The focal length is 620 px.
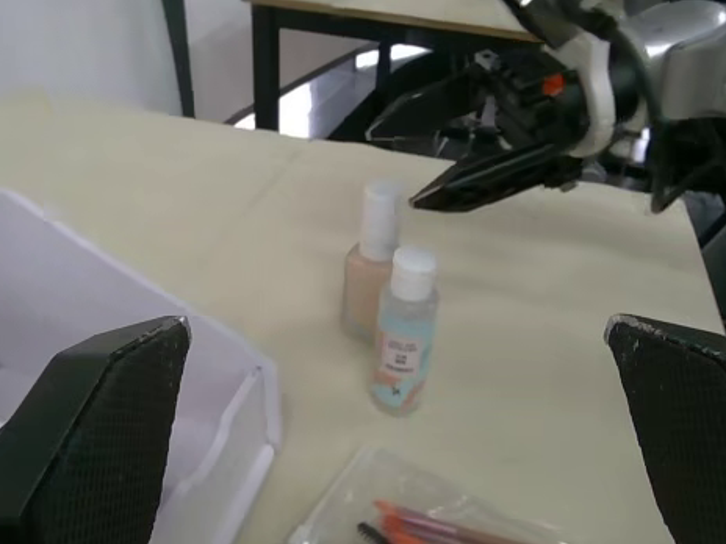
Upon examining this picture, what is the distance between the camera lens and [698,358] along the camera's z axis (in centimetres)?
7.7

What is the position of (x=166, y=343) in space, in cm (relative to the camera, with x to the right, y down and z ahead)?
(-2.9, 1.0, 8.9)

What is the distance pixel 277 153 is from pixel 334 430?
391 millimetres

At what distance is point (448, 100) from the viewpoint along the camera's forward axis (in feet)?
1.191

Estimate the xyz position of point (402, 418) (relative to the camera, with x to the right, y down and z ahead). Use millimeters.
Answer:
(23, 87, 367)

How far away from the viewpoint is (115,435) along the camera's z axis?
2.78 inches

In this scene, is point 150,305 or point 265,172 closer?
point 150,305

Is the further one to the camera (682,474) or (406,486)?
(406,486)

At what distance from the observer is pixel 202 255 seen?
19.78 inches

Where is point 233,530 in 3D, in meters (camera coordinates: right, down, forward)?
(-0.061, 0.121, 0.285)

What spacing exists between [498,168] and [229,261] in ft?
0.816

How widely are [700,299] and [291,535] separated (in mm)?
373

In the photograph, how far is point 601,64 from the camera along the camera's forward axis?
1.079 ft

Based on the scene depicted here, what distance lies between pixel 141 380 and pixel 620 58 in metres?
0.332

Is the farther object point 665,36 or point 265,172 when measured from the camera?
point 265,172

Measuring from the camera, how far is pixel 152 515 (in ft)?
0.265

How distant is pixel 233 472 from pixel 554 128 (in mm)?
237

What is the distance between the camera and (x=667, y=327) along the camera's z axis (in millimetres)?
86

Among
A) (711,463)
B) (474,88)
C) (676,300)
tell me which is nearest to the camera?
(711,463)

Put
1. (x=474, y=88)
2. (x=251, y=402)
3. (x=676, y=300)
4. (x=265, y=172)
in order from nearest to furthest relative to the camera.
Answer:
(x=251, y=402) → (x=474, y=88) → (x=676, y=300) → (x=265, y=172)

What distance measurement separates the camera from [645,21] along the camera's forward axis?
1.138 feet

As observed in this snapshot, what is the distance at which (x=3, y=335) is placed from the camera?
1.051ft

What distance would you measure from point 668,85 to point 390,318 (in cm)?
19.5
